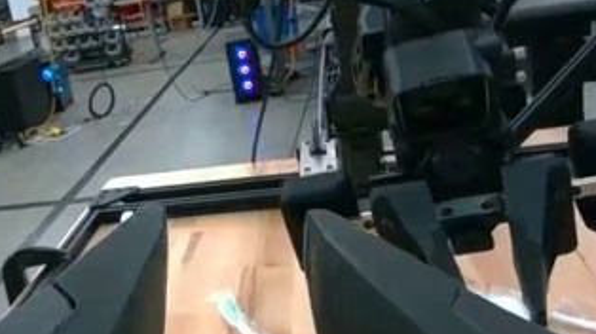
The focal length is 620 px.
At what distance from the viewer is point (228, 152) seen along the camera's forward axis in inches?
114.86

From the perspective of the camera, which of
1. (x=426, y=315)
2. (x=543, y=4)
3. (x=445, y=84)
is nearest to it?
(x=426, y=315)

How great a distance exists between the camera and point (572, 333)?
0.456 m

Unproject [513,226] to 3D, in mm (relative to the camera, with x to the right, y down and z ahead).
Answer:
(88, 24, 280)

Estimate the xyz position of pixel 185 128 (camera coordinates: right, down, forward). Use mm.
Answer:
(-610, -208, 3249)

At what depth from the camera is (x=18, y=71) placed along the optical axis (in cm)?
336.6

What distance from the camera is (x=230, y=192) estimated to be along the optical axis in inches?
26.31

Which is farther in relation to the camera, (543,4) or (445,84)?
(543,4)

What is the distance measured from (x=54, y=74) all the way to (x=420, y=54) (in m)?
3.738

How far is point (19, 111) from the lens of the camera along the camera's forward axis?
3413 mm

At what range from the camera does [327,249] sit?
95 millimetres

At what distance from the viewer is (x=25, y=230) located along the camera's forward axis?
2.379 m

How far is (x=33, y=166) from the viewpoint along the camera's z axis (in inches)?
116.61

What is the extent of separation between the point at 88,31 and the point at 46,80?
97.1 centimetres

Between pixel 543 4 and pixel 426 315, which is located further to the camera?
pixel 543 4

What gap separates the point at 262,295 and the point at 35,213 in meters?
2.282

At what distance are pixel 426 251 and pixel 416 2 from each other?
116 mm

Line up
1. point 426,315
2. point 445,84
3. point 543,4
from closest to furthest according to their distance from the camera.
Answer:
point 426,315 < point 445,84 < point 543,4

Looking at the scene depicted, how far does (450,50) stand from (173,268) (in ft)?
1.129

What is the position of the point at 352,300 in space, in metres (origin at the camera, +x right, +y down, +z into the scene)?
(0.007, 0.018, 0.087)

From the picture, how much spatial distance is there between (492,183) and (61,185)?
269.4 centimetres

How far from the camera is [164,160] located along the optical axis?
114.71 inches
